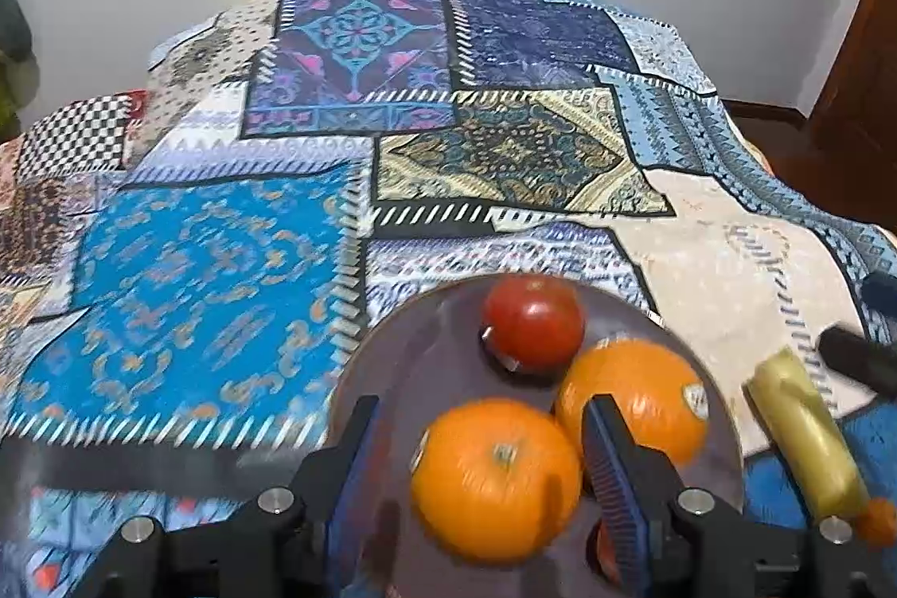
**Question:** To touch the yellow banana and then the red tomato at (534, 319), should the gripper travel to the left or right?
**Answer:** left

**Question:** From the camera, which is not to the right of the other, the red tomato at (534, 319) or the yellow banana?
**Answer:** the red tomato

